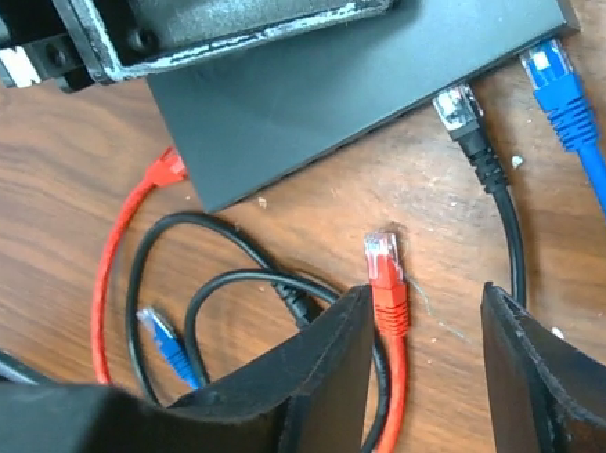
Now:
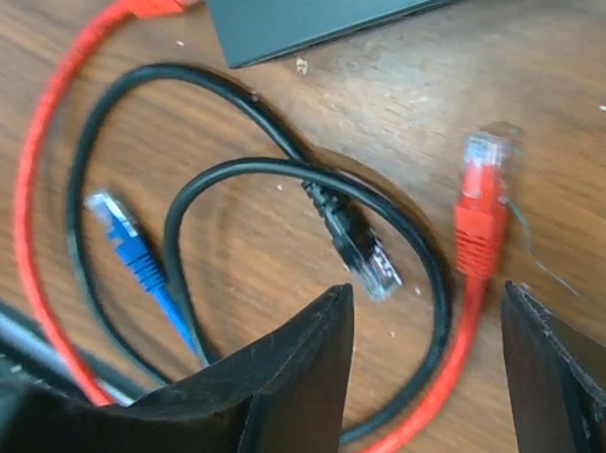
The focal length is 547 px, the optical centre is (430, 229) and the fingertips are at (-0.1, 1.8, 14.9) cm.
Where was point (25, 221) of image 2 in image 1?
[99, 337]
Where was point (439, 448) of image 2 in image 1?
out of view
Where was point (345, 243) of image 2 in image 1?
[303, 324]
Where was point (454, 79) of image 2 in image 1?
[355, 198]
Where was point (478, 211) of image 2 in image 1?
[382, 288]
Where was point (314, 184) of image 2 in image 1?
[279, 283]
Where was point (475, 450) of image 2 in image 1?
out of view
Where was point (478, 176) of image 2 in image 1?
[376, 263]
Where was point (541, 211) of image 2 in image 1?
[431, 282]
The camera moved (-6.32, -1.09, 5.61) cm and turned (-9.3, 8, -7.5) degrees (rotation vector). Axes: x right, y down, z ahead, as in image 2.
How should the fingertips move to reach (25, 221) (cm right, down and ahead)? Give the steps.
In image 1: (99, 337)
Lens distortion: small
Without the rotation = (99, 337) rotated by (9.3, -8, 7.5) degrees = (-17, 200)
Disparity in x = -17 - 25 = -42 px
Pixels from centre = -17 - 430 = -447 px
Depth = (focal length * move right - pixels from centre * move ahead) / disparity = (547 * (-6.32) - (-447) * 5.61) / (-42) = (-3457.04 - (-2507.67)) / (-42) = -949.37 / (-42) = 22.6 cm
Right of the camera: about -17.0 cm
Down from the camera: about -0.3 cm
Offset = (right, down, depth) - fingertips = (-17.0, -0.3, 22.6) - (-0.1, 1.8, 14.9) = (-16.9, -2.1, 7.7) cm
If I closed now, would that point be between the fingertips? no
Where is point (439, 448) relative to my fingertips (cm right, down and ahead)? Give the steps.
In image 1: out of view, so can't triangulate
Depth: about 20.4 cm
Right of the camera = (x - centre x) * depth / focal length = (439 - 430) * 20.4 / 547 = 0.3 cm
Down from the camera = (y - centre y) * depth / focal length = (448 - 229) * 20.4 / 547 = 8.2 cm
Offset = (right, down, depth) - fingertips = (0.3, 8.2, 20.4) - (-0.1, 1.8, 14.9) = (0.4, 6.4, 5.5) cm
If I closed now, would that point be between the fingertips? no
